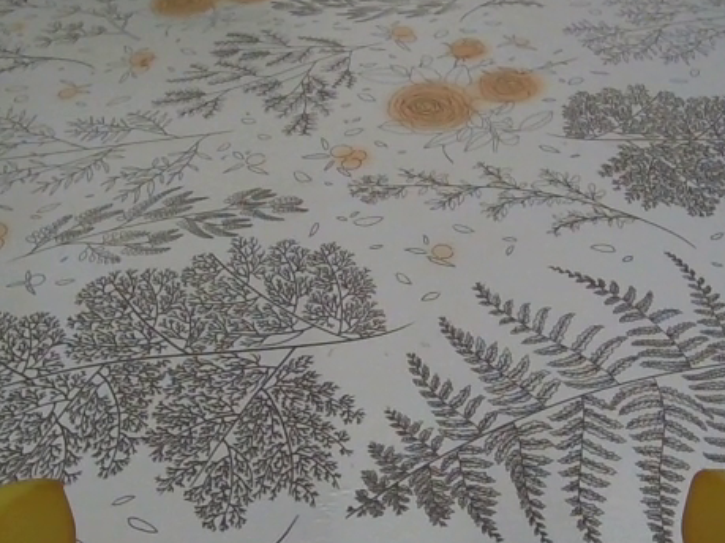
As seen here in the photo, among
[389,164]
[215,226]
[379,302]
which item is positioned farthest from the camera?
[389,164]

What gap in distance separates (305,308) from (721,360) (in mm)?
136

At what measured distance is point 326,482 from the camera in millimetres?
172

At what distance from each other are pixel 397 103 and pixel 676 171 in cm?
12.6

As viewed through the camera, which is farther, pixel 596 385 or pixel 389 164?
pixel 389 164

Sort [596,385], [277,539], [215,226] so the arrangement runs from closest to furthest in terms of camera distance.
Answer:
[277,539] → [596,385] → [215,226]

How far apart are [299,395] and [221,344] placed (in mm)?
33

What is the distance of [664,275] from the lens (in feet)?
0.710

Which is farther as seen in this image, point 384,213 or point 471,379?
point 384,213

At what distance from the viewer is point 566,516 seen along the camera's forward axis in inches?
6.41

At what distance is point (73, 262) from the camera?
0.758 ft

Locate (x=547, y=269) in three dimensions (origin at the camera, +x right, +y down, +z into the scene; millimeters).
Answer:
(66, -1, 220)

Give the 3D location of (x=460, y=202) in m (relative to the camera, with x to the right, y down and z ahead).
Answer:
(0.039, -0.027, 0.245)

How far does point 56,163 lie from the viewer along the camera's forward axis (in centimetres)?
27.1

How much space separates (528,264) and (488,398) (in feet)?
0.191

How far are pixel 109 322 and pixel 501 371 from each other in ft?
0.434

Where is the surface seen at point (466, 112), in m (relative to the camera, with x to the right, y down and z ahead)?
(0.048, -0.073, 0.285)

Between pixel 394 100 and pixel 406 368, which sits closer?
pixel 406 368

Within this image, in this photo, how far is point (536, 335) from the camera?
0.661 ft

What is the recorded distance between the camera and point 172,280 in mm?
223

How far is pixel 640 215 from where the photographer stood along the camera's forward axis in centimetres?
23.7

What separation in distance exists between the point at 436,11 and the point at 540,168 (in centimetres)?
14.5

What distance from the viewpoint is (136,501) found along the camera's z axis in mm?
170
